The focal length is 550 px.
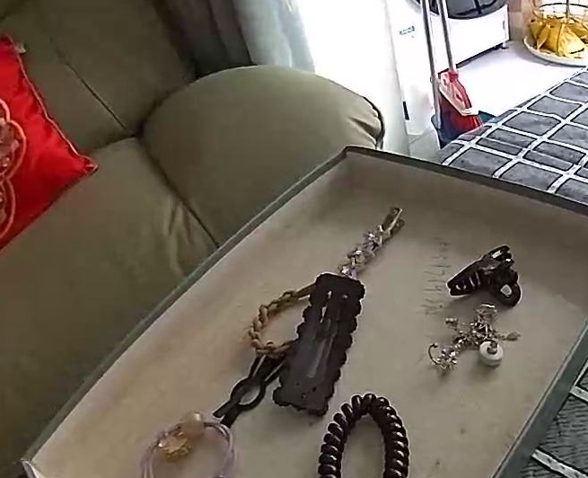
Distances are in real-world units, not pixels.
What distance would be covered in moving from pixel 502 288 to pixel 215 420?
0.166 meters

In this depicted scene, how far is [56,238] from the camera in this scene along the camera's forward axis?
0.694 meters

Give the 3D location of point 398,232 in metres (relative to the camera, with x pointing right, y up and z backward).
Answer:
(0.065, 0.004, -0.343)

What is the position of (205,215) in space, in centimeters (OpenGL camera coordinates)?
(-9.7, 2.8, -59.7)

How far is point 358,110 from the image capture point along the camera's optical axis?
0.635 m

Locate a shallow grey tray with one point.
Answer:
(548,381)

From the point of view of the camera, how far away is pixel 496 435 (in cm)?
21.7

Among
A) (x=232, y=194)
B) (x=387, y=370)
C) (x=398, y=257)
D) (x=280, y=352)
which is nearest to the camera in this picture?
(x=387, y=370)

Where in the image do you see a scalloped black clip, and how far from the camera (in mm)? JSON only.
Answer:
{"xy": [320, 347], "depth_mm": 275}

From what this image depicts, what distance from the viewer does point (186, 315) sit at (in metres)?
0.324

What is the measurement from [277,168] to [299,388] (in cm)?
37.2

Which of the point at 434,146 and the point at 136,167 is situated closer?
the point at 136,167

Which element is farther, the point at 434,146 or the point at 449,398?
the point at 434,146

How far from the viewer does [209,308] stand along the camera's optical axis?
33.2 centimetres

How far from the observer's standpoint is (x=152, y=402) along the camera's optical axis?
0.295 m

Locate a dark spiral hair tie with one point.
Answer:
(364, 464)

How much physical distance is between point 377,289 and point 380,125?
1.180 ft

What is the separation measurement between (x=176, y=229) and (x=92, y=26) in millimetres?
630

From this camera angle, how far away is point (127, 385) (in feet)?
0.989

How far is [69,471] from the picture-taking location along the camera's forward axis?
0.888 ft
